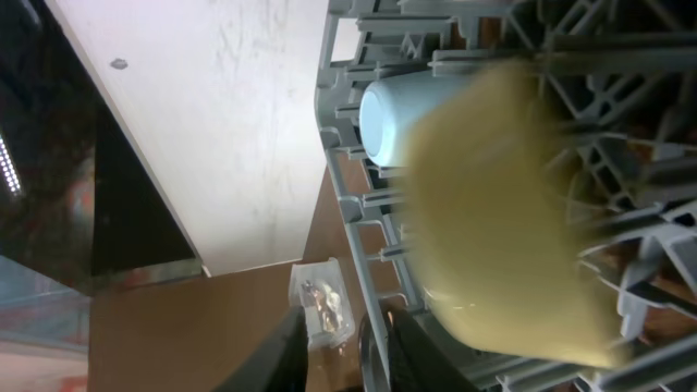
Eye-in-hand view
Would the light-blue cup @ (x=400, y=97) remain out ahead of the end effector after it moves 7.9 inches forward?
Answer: no
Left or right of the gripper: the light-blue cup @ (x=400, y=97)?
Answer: right
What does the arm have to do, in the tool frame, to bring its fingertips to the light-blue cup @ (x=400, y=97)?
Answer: 1.3 inches right; 1.4 inches up; 6.2 inches forward
